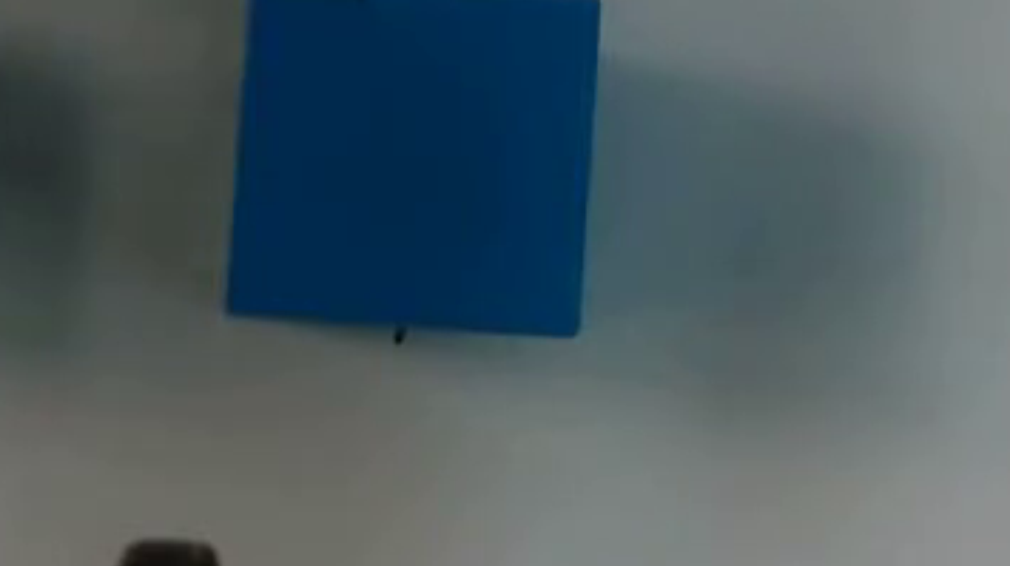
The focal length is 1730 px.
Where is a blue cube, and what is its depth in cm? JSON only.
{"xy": [413, 115], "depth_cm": 24.4}
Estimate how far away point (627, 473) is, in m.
0.292
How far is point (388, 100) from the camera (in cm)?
24.4
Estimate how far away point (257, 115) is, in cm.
24.5
